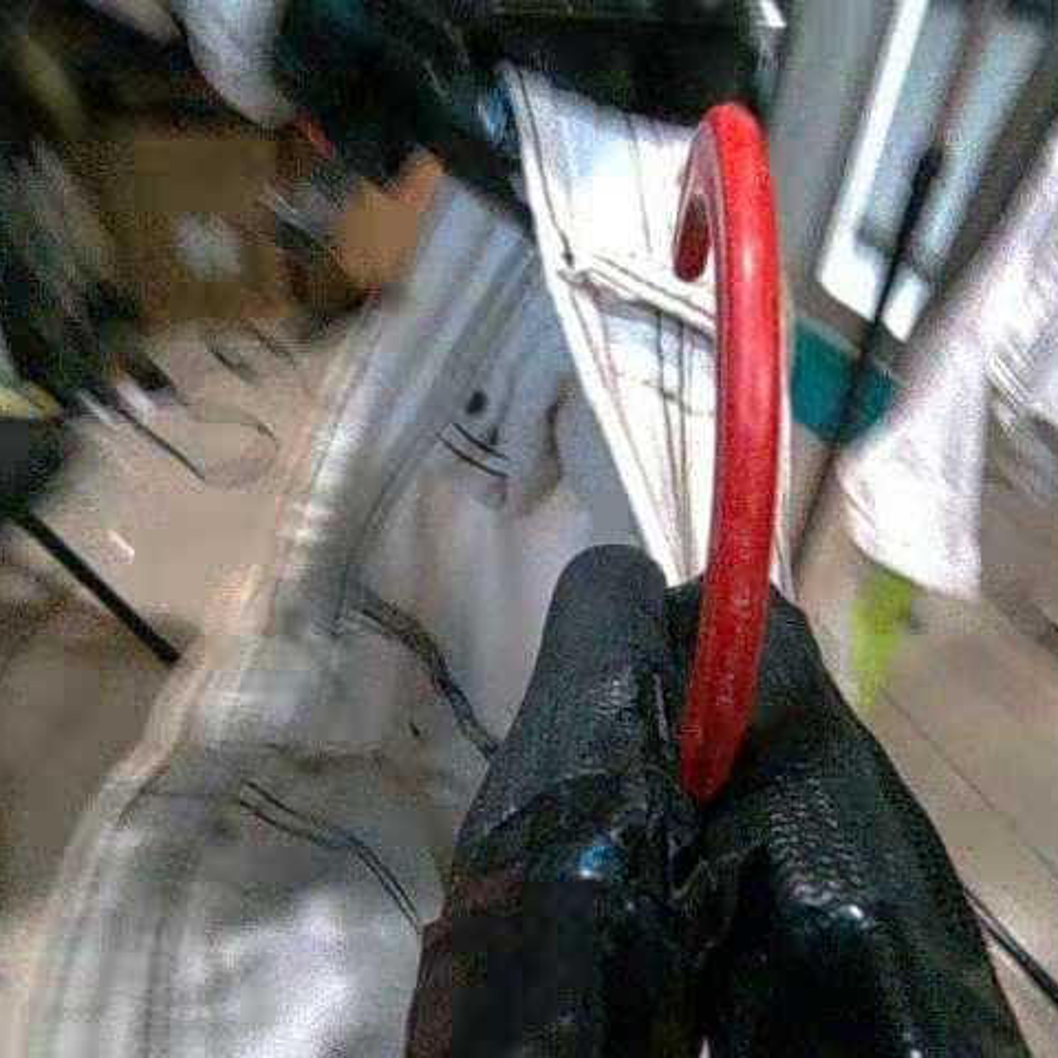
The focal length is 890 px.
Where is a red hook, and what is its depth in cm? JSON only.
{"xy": [728, 192], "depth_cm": 6.2}
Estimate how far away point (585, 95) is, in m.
0.168
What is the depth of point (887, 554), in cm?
60.1
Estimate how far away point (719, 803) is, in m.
0.062
